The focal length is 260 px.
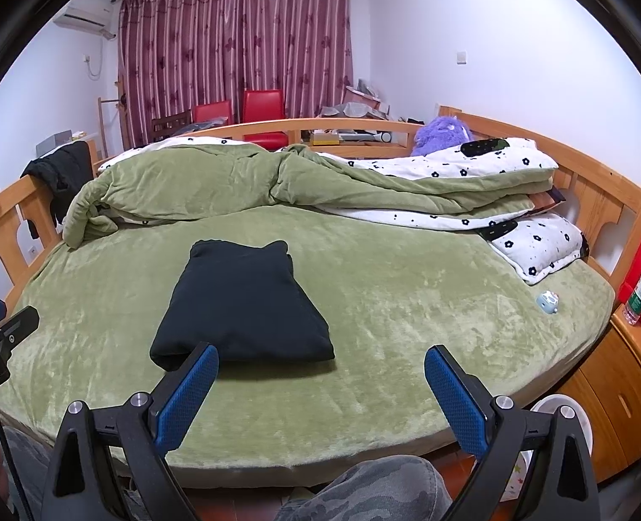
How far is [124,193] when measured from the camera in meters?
0.721

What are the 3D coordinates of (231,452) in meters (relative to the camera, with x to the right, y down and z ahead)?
(-0.118, 0.250, 0.258)

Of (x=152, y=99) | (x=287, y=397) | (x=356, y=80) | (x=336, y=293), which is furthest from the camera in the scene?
(x=356, y=80)

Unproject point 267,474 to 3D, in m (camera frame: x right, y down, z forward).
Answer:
(-0.074, 0.292, 0.260)

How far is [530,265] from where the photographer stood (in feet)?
1.755

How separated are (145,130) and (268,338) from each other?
2.694 metres

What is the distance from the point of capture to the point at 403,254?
62.2cm

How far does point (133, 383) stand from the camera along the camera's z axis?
12.34 inches

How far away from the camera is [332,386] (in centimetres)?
34.2

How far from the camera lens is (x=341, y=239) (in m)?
0.683

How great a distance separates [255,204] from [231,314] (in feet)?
1.796

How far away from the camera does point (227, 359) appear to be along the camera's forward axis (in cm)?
33.1

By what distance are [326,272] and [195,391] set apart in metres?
0.484

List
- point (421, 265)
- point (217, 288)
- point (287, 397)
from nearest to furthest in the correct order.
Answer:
1. point (287, 397)
2. point (217, 288)
3. point (421, 265)

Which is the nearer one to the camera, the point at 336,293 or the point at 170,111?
the point at 336,293

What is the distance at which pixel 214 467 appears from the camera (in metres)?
0.245

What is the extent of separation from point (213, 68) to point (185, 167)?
5.876 feet

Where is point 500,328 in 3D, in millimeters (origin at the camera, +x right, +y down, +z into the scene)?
(357, 130, 413)

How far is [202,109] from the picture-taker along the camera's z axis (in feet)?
6.230

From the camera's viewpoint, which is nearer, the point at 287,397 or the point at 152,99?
the point at 287,397

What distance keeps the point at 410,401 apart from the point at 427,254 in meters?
0.402

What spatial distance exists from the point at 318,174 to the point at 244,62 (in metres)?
1.998

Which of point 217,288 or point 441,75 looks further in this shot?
point 441,75
